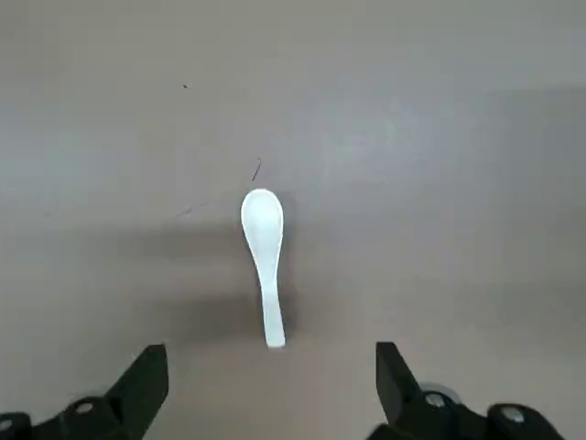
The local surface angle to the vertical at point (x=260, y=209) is 89°.
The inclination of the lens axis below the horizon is 85°.
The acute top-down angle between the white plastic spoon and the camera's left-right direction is 89°.
